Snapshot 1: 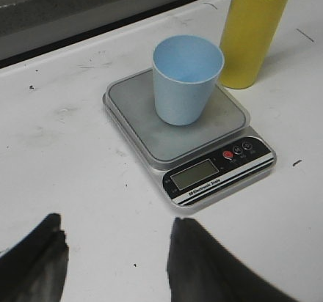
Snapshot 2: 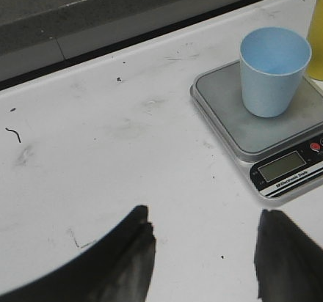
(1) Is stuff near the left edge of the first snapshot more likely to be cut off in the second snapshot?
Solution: No
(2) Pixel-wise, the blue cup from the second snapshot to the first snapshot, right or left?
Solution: Left
